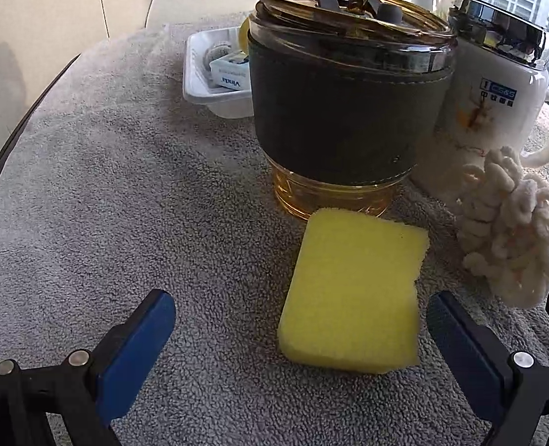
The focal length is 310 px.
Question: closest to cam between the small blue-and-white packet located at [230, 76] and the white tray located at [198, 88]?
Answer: the white tray

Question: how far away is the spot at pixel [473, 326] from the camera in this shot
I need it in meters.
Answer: 0.077 m

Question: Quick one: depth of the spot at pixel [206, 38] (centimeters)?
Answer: 30.8 cm

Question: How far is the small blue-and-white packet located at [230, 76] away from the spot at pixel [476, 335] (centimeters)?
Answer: 25.5 cm

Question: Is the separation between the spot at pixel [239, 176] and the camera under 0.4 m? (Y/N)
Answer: Y

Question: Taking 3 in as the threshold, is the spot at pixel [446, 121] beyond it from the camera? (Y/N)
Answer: Y

